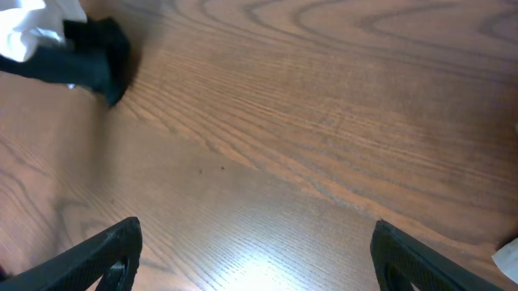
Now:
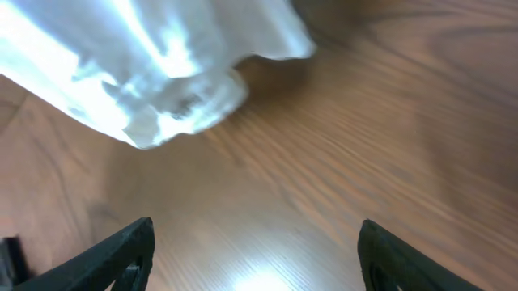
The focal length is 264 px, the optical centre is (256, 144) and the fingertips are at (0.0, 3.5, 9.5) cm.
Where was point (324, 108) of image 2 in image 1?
[218, 73]
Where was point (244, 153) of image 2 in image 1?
[176, 123]
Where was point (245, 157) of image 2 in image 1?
[176, 125]
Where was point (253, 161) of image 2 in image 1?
[183, 127]
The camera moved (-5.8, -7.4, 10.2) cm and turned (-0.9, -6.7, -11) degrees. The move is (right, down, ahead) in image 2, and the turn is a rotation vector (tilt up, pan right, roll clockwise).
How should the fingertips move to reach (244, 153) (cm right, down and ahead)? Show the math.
In image 1: (176, 123)
Lens distortion: small
Corrected for the turn = (176, 123) rotated by (0.9, 6.7, 11) degrees = (214, 108)
Shift in y = 108 - 153 = -45 px
Pixels from centre = 108 - 144 = -36 px
Depth = (focal length × move down - pixels from centre × move ahead) / shift = (264 × (-7.4) - (-36) × 10.2) / (-45) = (-1953.6 - (-367.2)) / (-45) = -1586.4 / (-45) = 35.3 cm
Right of the camera = (x - centre x) × depth / focal length = (244 - 256) × 35.3 / 264 = -1.6 cm
Down from the camera = (y - centre y) × depth / focal length = (153 - 144) × 35.3 / 264 = 1.2 cm
Offset = (right, down, depth) - fingertips = (-1.6, 1.2, 35.3) - (0.0, 3.5, 9.5) = (-1.6, -2.3, 25.8) cm
If I closed now, would that point be between the fingertips? no
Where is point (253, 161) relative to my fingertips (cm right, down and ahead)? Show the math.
In image 1: (183, 127)
Lens distortion: small
Corrected for the turn = (183, 127) rotated by (0.9, 6.7, 11) degrees = (220, 113)
Shift in y = 113 - 161 = -48 px
Pixels from centre = 113 - 144 = -31 px
Depth = (focal length × move down - pixels from centre × move ahead) / shift = (264 × (-7.4) - (-31) × 10.2) / (-48) = (-1953.6 - (-316.2)) / (-48) = -1637.4 / (-48) = 34.1 cm
Right of the camera = (x - centre x) × depth / focal length = (253 - 256) × 34.1 / 264 = -0.4 cm
Down from the camera = (y - centre y) × depth / focal length = (161 - 144) × 34.1 / 264 = 2.2 cm
Offset = (right, down, depth) - fingertips = (-0.4, 2.2, 34.1) - (0.0, 3.5, 9.5) = (-0.4, -1.3, 24.6) cm
If I closed now, would that point be between the fingertips? no
